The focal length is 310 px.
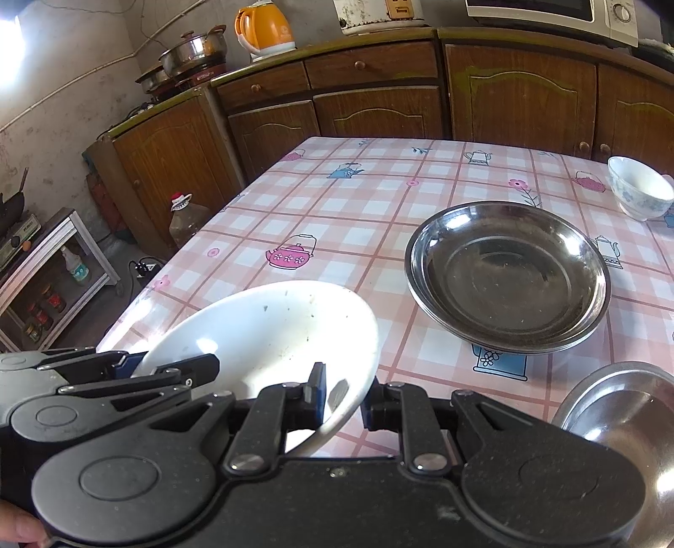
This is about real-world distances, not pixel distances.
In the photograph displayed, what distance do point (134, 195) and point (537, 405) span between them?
1.390 meters

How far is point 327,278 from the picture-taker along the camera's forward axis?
0.359 m

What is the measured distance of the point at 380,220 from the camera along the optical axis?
0.412 meters

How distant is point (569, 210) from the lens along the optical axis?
0.349 meters

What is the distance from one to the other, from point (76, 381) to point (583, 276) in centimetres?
42.7

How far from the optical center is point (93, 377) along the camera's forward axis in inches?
5.76

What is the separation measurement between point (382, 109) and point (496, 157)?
0.398m

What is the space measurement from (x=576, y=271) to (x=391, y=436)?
0.826ft

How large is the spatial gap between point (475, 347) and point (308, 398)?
0.662 feet

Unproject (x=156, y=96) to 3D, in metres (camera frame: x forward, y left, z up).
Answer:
(1.158, 0.923, 1.014)

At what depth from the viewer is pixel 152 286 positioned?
1.348 feet

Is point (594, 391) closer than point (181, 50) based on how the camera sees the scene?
Yes

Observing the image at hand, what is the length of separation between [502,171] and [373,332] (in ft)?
1.521

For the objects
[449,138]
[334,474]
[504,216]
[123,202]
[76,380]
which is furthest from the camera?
[123,202]

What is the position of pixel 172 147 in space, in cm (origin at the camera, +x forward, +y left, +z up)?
(95.3, 61.0, 54.9)

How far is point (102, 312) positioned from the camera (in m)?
1.153

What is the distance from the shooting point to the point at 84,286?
1.118 metres

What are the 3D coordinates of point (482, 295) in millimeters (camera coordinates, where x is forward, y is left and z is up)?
(284, -141, 0)

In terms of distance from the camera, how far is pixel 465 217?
0.341 meters

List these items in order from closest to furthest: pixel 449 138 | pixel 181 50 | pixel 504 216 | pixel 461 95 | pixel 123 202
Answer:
pixel 504 216 → pixel 461 95 → pixel 449 138 → pixel 181 50 → pixel 123 202

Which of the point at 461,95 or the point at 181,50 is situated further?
the point at 181,50

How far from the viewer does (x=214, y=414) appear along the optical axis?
0.073 m

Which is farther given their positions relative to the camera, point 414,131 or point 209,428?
point 414,131
